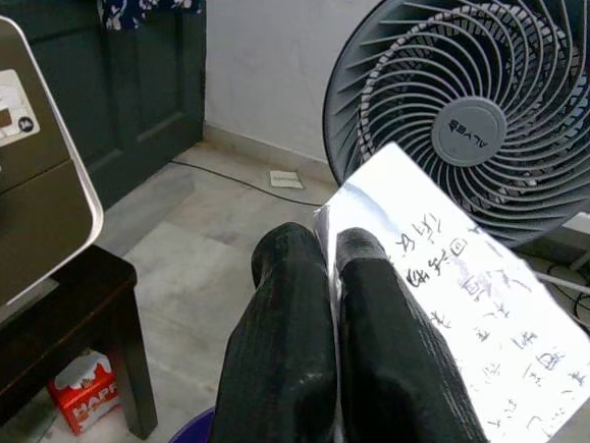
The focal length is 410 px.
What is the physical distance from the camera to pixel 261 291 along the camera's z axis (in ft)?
0.233

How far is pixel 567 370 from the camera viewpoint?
10.3cm

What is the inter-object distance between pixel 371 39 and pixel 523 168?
0.177 meters

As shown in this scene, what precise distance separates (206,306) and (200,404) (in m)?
0.239

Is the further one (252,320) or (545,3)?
(545,3)

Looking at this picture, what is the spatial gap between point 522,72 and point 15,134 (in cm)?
41.4

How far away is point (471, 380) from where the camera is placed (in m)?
0.102

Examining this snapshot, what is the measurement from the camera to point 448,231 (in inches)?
4.29

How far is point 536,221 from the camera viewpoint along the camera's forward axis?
39.4cm

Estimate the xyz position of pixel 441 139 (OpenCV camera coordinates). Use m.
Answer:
(0.132, -0.074, 0.379)

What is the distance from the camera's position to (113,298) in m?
0.487

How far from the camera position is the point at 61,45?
0.901 meters

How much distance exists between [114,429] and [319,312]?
34.27 inches

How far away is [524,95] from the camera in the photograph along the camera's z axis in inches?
13.87

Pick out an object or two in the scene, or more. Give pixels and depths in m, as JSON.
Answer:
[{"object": "handwritten paper slip", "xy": [462, 331], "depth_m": 0.104}]

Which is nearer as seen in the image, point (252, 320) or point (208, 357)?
point (252, 320)

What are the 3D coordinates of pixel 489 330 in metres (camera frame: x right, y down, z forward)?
(0.049, 0.027, 0.105)

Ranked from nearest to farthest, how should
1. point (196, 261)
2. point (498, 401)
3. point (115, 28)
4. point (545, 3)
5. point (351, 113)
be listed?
point (498, 401)
point (545, 3)
point (351, 113)
point (115, 28)
point (196, 261)
